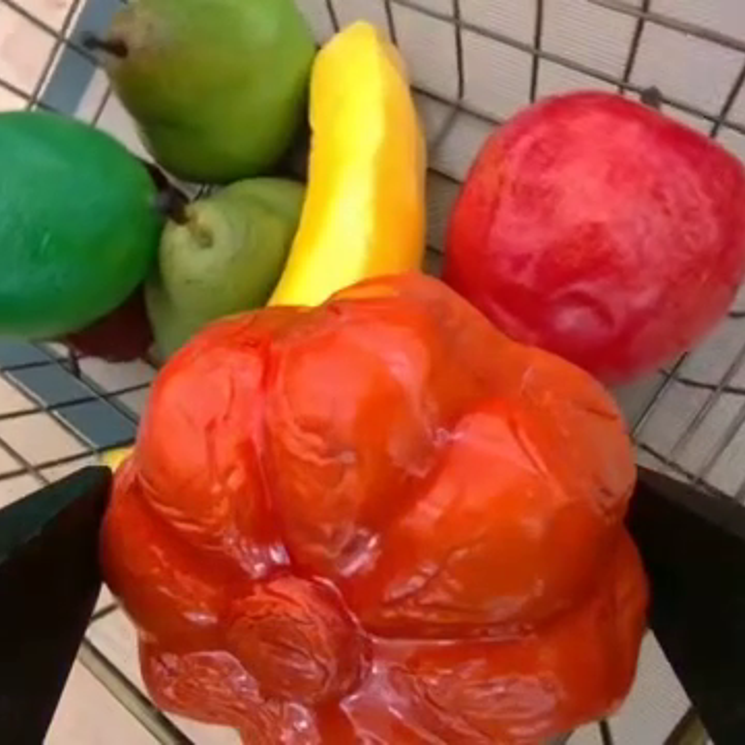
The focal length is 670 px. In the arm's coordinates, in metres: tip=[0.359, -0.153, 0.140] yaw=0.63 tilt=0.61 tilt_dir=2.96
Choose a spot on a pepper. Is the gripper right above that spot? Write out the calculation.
Pepper: at (383, 508)
Going straight down, the gripper lands at: (357, 490)
Offset right in the picture ≈ 0.014 m
Offset up in the picture ≈ 0.001 m
Picture right, in the arm's axes = (cos(yaw), sin(yaw)) = (cos(0.63), sin(0.63)) = (0.808, 0.589)
Picture up, in the arm's axes = (-sin(yaw), cos(yaw)) = (-0.589, 0.808)
Move = offset right × picture right + offset up × picture up = 0.014 × (0.808, 0.589) + 0.001 × (-0.589, 0.808) = (0.011, 0.009) m
New position = tip + move = (0.359, -0.153) + (0.011, 0.009) = (0.370, -0.144) m
Length of the move = √(0.011² + 0.009²) = 0.014 m
Lined up (within 0.02 m)? 0.014 < 0.02, so yes
